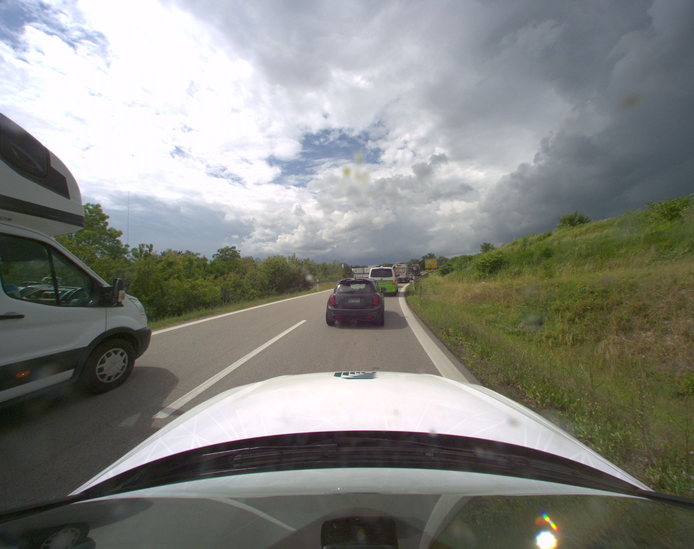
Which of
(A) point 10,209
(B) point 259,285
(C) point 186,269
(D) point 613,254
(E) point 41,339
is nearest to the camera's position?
(A) point 10,209

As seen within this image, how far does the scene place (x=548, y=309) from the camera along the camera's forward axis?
8.08 m

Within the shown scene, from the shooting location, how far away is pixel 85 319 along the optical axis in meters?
3.24

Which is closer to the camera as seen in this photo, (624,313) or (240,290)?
(624,313)

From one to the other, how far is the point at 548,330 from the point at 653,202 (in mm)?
19349

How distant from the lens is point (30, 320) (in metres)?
2.69

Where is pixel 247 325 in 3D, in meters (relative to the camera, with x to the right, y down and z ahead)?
(-3.22, 1.61, 8.02)

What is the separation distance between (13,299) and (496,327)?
986 cm

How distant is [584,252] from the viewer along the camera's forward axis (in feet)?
50.1

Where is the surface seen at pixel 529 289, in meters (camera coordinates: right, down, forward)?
(7.11, 0.64, 10.42)

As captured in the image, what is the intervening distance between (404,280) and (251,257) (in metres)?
58.1

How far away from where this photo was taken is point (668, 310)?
5431 mm

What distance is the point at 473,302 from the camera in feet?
37.6

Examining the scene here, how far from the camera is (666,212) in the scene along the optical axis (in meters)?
16.6

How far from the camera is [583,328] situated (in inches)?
259

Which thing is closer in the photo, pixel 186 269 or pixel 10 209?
pixel 10 209

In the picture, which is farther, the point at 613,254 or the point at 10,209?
the point at 613,254

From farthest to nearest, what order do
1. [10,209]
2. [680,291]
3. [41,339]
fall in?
[680,291] → [41,339] → [10,209]

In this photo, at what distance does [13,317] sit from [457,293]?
52.1ft

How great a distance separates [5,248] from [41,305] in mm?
628

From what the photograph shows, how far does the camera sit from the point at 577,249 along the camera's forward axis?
16.2 metres

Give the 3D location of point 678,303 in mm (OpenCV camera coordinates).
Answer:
(6969, 643, 5548)

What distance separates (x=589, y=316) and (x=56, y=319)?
10.3 m
